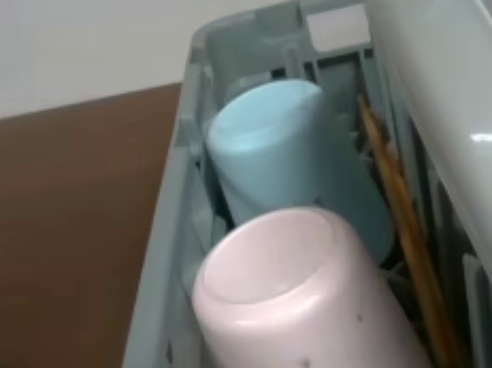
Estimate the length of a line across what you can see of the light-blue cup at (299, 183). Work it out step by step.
Actual span ≈ 6.4 cm
Edges: (233, 219), (356, 153)
Span in the image = √((356 - 233)² + (219 - 153)²) = 140 px
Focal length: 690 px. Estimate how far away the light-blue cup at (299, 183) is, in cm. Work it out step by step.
Depth = focal length · actual span / span in the image = 690 · 6.4 / 140 = 31.5 cm
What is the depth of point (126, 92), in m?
0.65
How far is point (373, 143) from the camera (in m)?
0.42
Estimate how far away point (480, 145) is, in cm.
13.3
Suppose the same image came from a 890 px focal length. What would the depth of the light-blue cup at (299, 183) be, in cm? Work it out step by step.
Depth = focal length · actual span / span in the image = 890 · 6.4 / 140 = 40.7 cm
